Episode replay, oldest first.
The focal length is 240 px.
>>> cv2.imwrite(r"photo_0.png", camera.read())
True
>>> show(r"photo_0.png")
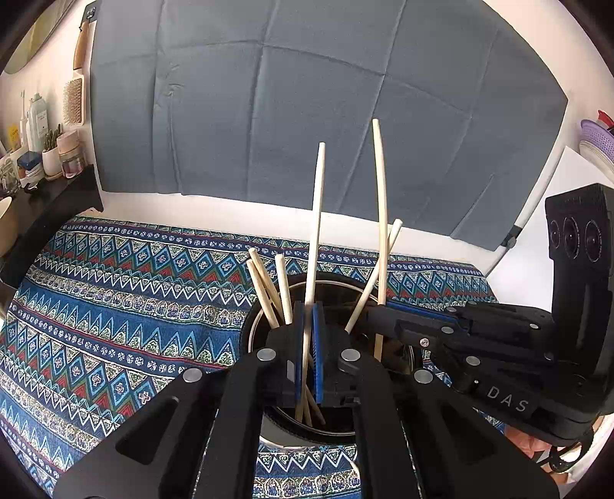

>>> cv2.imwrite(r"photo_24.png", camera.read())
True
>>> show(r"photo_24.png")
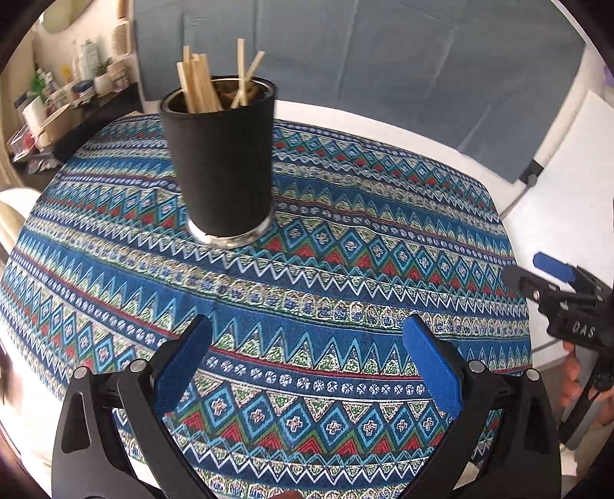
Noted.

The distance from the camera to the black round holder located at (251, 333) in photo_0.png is 11.6 centimetres.
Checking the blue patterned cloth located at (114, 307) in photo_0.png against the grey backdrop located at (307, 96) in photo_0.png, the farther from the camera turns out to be the grey backdrop.
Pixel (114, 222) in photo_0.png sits 33.5 centimetres from the camera.
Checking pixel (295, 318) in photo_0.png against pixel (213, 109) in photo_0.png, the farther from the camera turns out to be pixel (213, 109) in photo_0.png.
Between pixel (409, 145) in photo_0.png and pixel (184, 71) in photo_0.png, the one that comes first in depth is pixel (184, 71) in photo_0.png.
